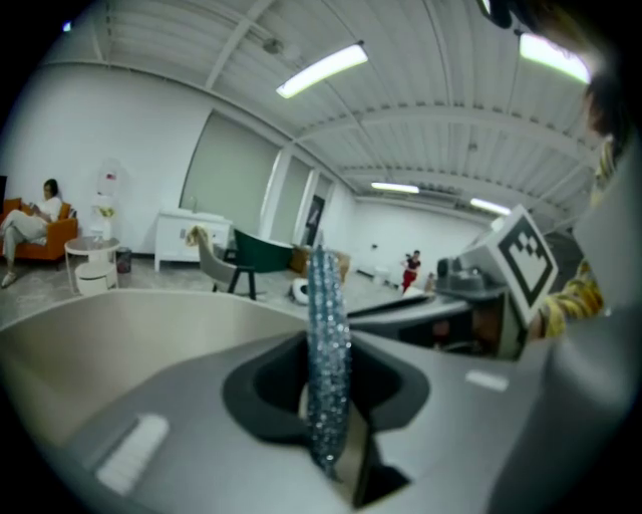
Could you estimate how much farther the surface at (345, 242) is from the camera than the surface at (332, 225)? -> around 85cm
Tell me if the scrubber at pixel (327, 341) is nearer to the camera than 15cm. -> yes
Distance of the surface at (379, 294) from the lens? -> around 324cm
